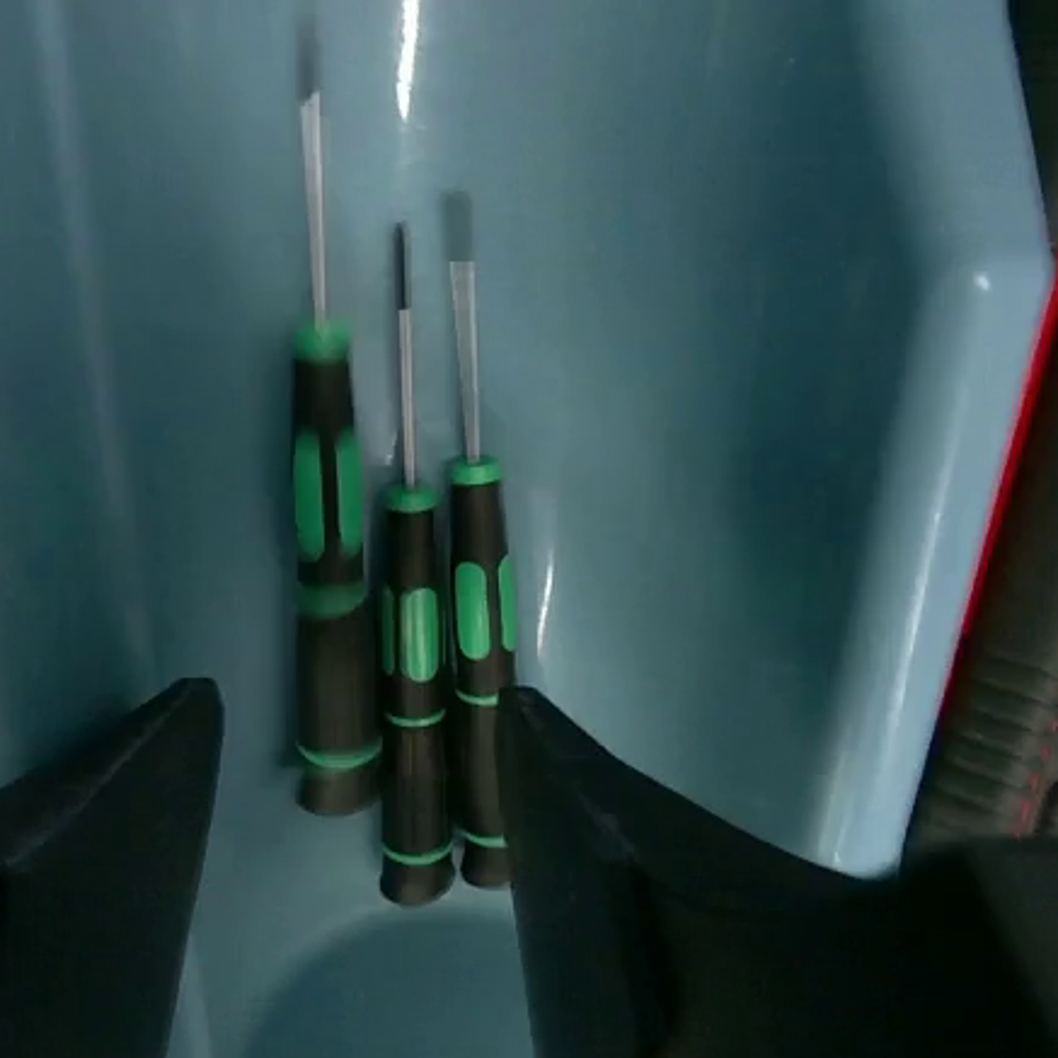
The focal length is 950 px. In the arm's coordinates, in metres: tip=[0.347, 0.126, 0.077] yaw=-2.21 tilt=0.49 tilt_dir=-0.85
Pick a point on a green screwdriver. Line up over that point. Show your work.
Green screwdriver: pixel (335, 640)
Going straight down, the gripper lands at: (343, 613)
Gap right in the image ≈ -0.002 m
Gap up in the image ≈ -0.006 m
Image right, in the arm's axes = (cos(yaw), sin(yaw)) = (cos(-2.21), sin(-2.21)) = (-0.597, -0.803)
Image up, in the arm's axes = (-sin(yaw), cos(yaw)) = (0.803, -0.597)
Move = gap right × image right + gap up × image up = -0.002 × (-0.597, -0.803) + (-0.006) × (0.803, -0.597) = (-0.004, 0.005) m
Goal = tip + move = (0.347, 0.126) + (-0.004, 0.005) = (0.343, 0.131) m
Length of the move = √((-0.004)² + 0.005²) = 0.006 m
Lined up to begin with (within 0.02 m)? 0.006 < 0.02, so yes
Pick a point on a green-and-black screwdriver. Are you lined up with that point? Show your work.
Green-and-black screwdriver: pixel (480, 543)
Going straight down, the gripper lands at: (343, 613)
Gap right in the image ≈ 0.027 m
Gap up in the image ≈ 0.012 m
Image right, in the arm's axes = (cos(yaw), sin(yaw)) = (cos(-2.21), sin(-2.21)) = (-0.597, -0.803)
Image up, in the arm's axes = (-sin(yaw), cos(yaw)) = (0.803, -0.597)
Move = gap right × image right + gap up × image up = 0.027 × (-0.597, -0.803) + 0.012 × (0.803, -0.597) = (-0.006, -0.029) m
Goal = tip + move = (0.347, 0.126) + (-0.006, -0.029) = (0.341, 0.097) m
Length of the move = √((-0.006)² + (-0.029)²) = 0.030 m
Lined up (within 0.02 m)? 0.030 ≥ 0.02, so no
